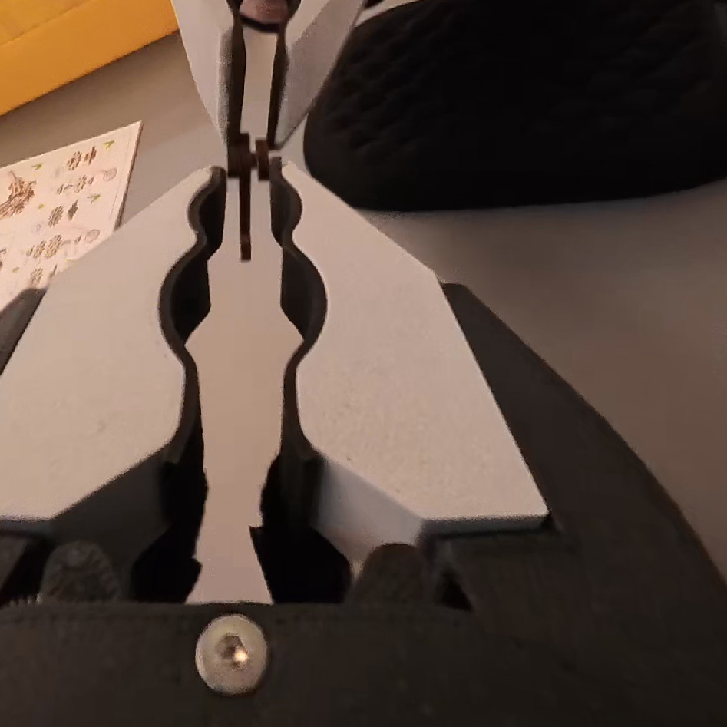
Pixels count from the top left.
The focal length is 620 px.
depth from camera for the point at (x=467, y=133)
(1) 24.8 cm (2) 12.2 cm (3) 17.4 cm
(1)
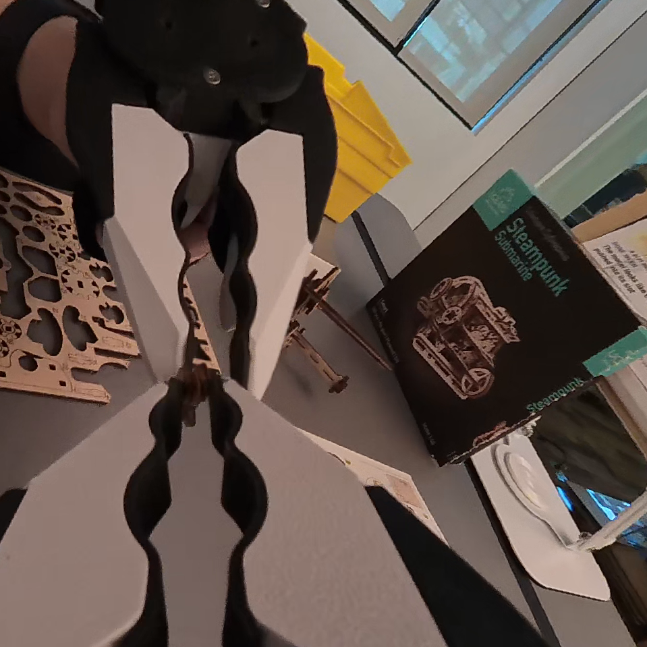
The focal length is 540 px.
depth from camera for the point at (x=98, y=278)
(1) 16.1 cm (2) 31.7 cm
(2)
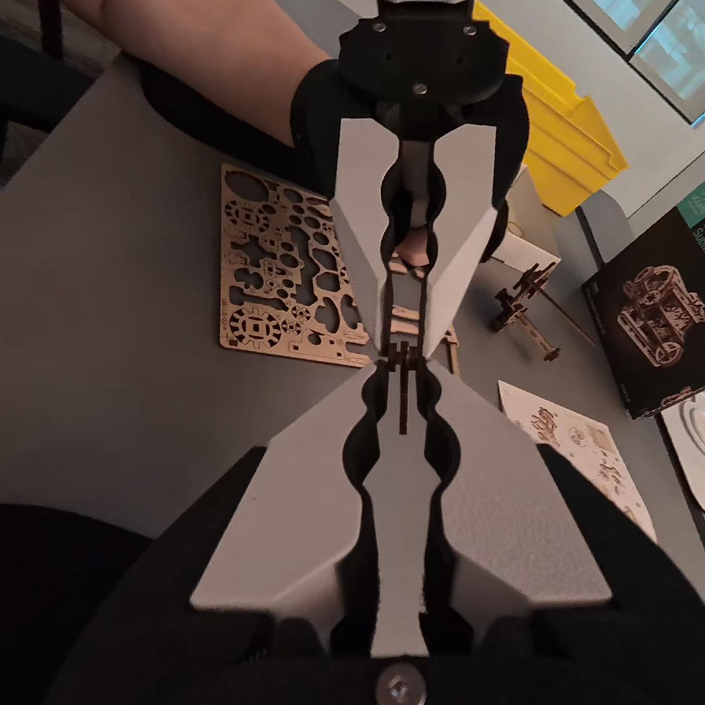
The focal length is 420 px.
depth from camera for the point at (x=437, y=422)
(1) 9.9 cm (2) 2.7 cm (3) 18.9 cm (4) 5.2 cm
(1)
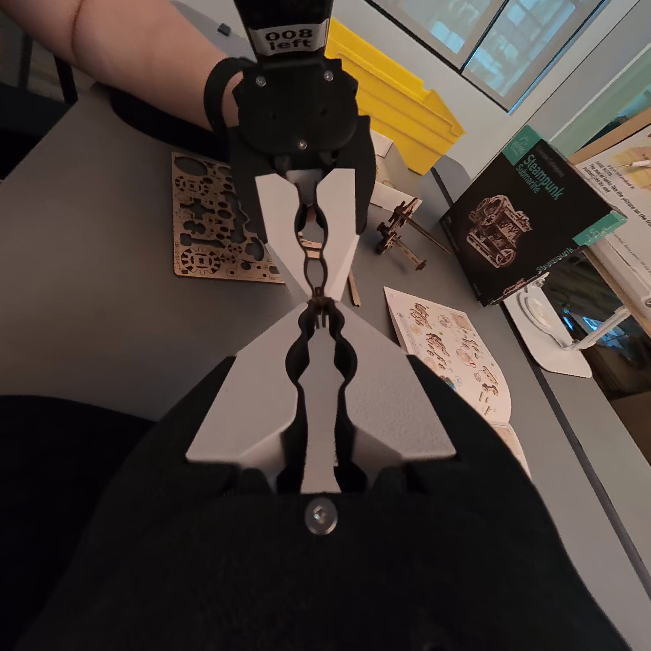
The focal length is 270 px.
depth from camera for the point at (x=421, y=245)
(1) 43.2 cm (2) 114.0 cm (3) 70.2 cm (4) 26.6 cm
(1)
